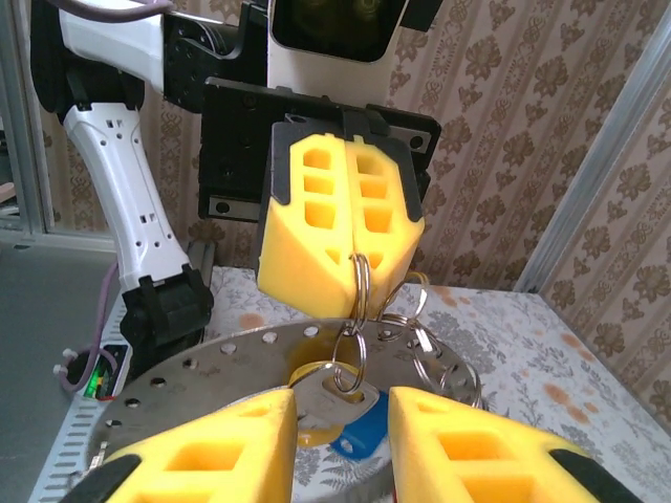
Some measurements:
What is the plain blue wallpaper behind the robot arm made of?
The wallpaper isn't plain blue; it's brownish with a floral pattern.

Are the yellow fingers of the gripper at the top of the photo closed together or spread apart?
Closed together

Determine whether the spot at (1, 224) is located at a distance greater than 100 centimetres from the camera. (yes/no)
no

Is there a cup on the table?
No, there isn't.

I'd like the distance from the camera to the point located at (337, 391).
11.6 centimetres

